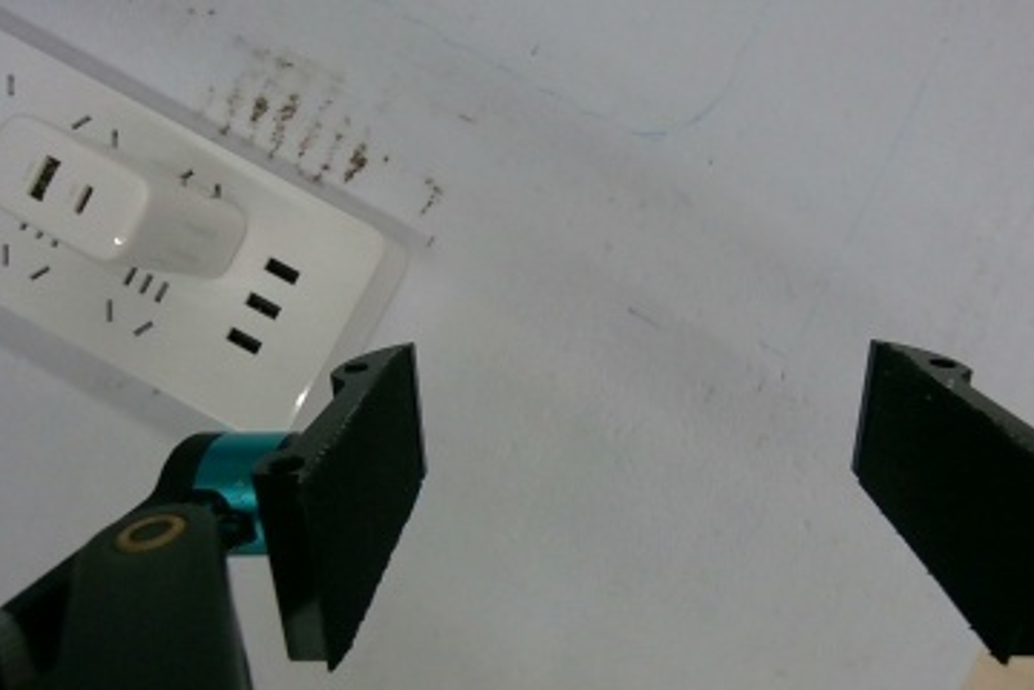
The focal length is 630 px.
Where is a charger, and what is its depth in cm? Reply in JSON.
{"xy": [119, 217], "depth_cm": 16.9}
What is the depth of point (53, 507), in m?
0.241
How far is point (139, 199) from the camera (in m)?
0.169
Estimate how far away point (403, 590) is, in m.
0.243
